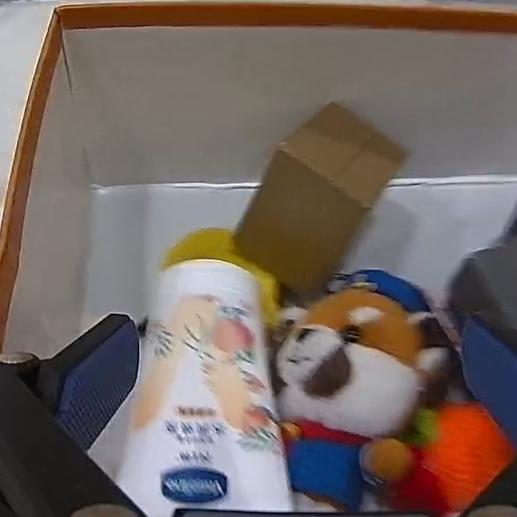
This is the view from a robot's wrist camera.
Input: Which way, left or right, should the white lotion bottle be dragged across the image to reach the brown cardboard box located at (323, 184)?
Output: right
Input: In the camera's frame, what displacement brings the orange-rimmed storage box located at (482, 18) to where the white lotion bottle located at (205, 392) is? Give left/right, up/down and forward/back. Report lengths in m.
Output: left by 0.110 m, down by 0.140 m, back by 0.066 m
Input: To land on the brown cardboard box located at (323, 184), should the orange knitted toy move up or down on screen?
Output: up
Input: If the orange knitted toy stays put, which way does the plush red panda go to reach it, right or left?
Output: right
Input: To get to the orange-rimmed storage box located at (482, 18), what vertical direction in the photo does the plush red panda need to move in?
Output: up
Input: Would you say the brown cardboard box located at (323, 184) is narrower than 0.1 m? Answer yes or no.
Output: yes
